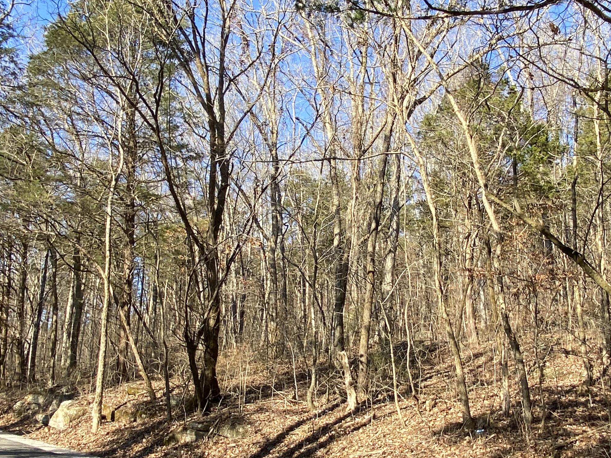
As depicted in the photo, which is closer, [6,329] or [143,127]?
[143,127]

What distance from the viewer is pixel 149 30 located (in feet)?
42.4

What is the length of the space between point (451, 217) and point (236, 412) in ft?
22.5

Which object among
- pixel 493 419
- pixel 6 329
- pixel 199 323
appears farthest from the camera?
pixel 6 329

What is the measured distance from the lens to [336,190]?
12876 mm

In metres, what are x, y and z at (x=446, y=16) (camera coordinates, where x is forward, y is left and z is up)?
(5.02, -1.31, 1.96)

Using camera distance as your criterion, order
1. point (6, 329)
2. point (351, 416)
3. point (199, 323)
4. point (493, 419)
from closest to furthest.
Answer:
point (493, 419) → point (351, 416) → point (199, 323) → point (6, 329)

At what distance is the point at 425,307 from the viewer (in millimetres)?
15086

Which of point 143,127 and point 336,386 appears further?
point 143,127

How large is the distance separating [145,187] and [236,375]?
6.09 meters

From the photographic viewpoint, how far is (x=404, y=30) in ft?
25.8

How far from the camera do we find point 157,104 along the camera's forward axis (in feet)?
33.9

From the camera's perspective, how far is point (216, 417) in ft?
37.1

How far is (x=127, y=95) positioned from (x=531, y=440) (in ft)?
29.1

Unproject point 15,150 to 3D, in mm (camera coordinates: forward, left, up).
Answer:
(15845, 8157, 2188)

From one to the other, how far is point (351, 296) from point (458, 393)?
5553mm

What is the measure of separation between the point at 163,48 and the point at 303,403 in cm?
870

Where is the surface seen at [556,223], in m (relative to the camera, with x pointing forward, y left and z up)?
(14.14, -6.69, 0.15)

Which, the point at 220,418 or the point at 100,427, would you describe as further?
the point at 100,427

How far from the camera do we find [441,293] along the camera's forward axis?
786cm

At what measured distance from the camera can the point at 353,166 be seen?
472 inches

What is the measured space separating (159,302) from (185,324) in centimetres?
312

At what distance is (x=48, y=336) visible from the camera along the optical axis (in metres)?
32.2
